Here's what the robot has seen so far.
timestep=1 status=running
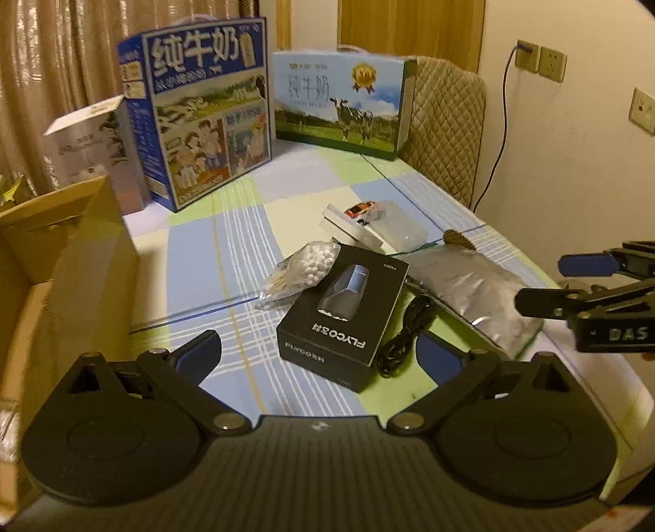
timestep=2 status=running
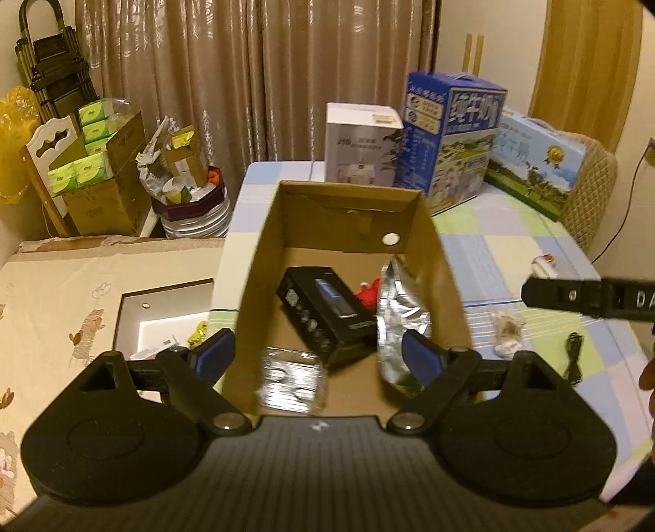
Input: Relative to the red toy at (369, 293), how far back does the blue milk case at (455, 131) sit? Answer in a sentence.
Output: The blue milk case at (455, 131) sits deeper in the scene than the red toy at (369, 293), by 3 in.
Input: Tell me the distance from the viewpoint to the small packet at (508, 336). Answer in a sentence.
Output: Relative to the camera, the small packet at (508, 336) sits at a depth of 15 in.
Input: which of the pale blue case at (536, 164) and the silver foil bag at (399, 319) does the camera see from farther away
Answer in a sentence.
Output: Out of the pale blue case at (536, 164) and the silver foil bag at (399, 319), the one further from the camera is the pale blue case.
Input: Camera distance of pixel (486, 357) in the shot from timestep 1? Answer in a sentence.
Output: The camera sees pixel (486, 357) in the shot from timestep 1 at a depth of 3 in.
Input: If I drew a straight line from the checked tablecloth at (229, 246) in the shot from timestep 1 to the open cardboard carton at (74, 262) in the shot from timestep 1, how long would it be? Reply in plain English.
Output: Straight-line distance, the checked tablecloth at (229, 246) in the shot from timestep 1 to the open cardboard carton at (74, 262) in the shot from timestep 1: 9 in.
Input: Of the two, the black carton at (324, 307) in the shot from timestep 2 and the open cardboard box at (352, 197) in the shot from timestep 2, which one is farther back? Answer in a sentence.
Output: Depth comparison of the black carton at (324, 307) in the shot from timestep 2 and the open cardboard box at (352, 197) in the shot from timestep 2: the farther is the open cardboard box.
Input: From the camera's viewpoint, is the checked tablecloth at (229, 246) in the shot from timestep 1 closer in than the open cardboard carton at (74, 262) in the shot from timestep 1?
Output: no
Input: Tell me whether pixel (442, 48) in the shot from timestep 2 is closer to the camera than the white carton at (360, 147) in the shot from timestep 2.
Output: no
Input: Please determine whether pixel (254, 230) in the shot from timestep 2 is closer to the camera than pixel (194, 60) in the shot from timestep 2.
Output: yes
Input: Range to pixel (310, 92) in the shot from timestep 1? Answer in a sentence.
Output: From the lens, pixel (310, 92) in the shot from timestep 1 is about 22 in away.
